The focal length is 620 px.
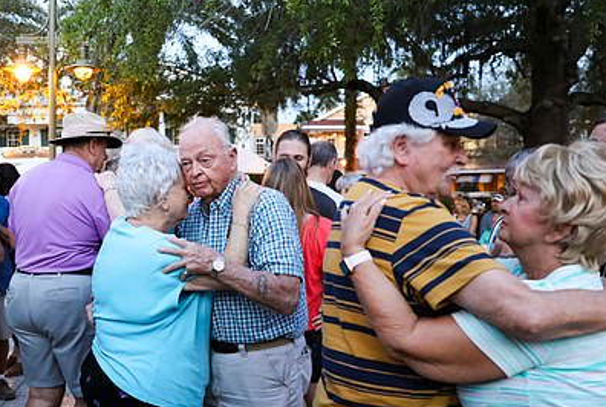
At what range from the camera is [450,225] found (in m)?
1.74

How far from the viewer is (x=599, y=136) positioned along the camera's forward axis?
3.80 m

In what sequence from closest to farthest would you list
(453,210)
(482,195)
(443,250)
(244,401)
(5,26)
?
(443,250) < (244,401) < (453,210) < (5,26) < (482,195)

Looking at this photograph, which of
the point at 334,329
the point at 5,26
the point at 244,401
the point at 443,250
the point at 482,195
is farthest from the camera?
the point at 482,195

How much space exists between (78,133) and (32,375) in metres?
1.53

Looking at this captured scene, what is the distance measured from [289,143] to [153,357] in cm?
303

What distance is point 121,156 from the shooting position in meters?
2.55

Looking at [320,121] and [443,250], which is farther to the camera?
[320,121]

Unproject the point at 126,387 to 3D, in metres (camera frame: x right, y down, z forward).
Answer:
(-0.70, 0.73, 2.35)

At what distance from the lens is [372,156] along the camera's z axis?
1968 millimetres

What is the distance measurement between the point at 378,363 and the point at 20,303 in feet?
7.94

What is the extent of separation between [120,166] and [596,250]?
171 cm

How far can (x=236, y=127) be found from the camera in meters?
16.8

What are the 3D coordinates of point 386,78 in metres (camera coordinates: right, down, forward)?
(1.79, -2.72, 13.90)

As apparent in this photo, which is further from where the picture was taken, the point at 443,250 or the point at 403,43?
the point at 403,43

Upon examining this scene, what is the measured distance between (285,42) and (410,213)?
34.4 feet

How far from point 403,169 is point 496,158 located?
52.0 m

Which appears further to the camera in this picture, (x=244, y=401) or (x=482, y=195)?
(x=482, y=195)

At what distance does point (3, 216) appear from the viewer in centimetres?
538

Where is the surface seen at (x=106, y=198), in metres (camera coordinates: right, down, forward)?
(-1.18, -0.03, 3.61)

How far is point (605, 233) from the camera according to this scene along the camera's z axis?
6.02 feet

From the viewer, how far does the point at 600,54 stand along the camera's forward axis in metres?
14.4

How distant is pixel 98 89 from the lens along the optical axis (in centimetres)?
1909
